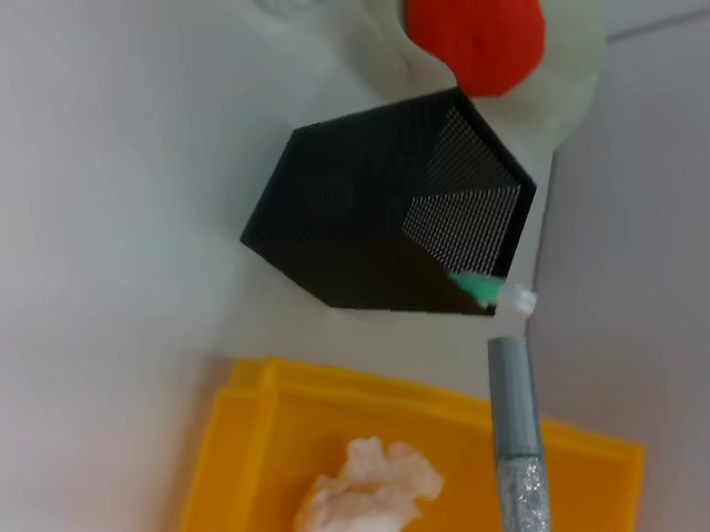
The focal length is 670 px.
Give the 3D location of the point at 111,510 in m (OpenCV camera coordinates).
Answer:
(-0.107, 0.104, 0.289)

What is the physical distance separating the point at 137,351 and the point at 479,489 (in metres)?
0.247

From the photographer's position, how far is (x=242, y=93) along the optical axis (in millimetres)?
336

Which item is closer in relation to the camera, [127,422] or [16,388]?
[16,388]

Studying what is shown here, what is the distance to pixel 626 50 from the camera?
0.513 metres

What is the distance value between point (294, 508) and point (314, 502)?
0.022 metres

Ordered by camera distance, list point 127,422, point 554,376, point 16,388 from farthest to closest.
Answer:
1. point 554,376
2. point 127,422
3. point 16,388

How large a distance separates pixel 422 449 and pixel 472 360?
0.076 meters

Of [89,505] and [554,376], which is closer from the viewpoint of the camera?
[89,505]

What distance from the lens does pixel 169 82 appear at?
31.0 centimetres

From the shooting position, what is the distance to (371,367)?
0.395 meters

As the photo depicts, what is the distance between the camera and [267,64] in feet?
1.140

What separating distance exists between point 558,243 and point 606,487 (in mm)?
198

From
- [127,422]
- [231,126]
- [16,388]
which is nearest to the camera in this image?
[16,388]

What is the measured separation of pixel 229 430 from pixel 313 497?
80 mm

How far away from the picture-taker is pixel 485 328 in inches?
18.54

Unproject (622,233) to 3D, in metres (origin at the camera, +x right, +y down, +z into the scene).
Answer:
(0.182, -0.024, 0.474)

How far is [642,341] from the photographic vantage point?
1.456 feet

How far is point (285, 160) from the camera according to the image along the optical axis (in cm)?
34.6

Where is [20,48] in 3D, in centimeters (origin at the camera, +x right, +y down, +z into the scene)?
(-13.5, -8.7, 26.7)

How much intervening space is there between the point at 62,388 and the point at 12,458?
0.031 meters

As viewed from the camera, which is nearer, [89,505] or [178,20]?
[89,505]

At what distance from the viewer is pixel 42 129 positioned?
27.2 centimetres
